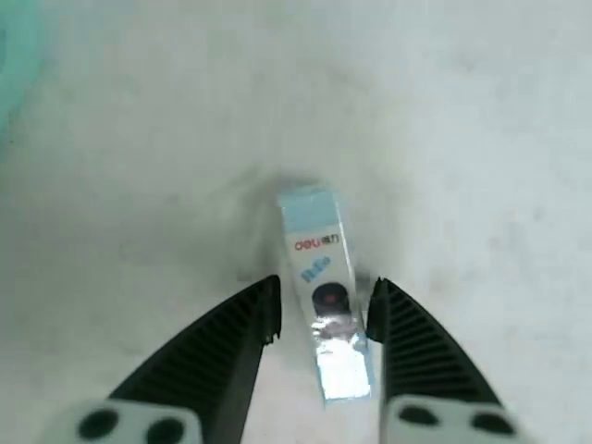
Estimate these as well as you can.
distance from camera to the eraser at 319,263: 12.9 centimetres
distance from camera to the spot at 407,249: 14.1 centimetres
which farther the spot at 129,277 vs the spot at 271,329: the spot at 129,277
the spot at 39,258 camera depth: 13.6 centimetres
